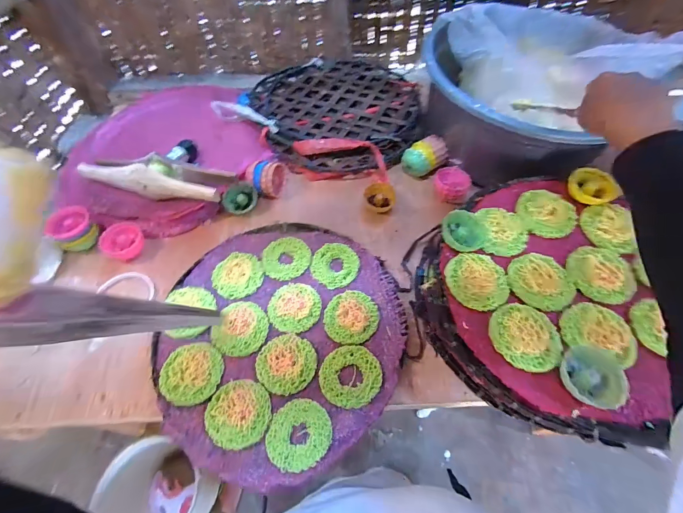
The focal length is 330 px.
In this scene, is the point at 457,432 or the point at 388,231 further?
the point at 457,432

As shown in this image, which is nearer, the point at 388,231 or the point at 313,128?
the point at 388,231

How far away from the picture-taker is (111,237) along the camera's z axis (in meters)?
0.546

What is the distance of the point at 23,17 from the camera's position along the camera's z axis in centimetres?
73.7

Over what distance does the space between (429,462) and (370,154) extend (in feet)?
3.672

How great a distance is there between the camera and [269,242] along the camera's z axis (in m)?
0.567

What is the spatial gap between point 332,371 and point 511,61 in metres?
0.657

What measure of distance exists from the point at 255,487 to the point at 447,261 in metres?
0.353

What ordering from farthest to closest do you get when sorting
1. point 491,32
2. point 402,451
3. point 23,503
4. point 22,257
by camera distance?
1. point 402,451
2. point 491,32
3. point 23,503
4. point 22,257

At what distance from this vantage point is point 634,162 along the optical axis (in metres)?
0.305

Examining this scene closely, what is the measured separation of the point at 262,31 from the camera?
34.59 inches

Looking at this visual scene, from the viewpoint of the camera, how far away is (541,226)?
1.582 feet

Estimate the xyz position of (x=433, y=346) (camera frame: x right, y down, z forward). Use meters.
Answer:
(0.132, 0.130, 0.482)

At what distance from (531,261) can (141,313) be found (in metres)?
0.456

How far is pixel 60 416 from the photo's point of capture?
0.450 metres

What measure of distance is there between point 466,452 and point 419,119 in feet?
3.788

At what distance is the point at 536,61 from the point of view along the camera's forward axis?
2.043ft

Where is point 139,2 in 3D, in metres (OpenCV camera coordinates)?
(-0.513, -0.646, 0.818)

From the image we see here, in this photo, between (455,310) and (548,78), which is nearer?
(455,310)

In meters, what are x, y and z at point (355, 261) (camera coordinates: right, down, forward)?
(0.022, 0.007, 0.540)

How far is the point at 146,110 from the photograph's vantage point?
0.712 metres

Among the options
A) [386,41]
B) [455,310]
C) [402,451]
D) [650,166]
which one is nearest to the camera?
[650,166]

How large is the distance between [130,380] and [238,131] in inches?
20.15
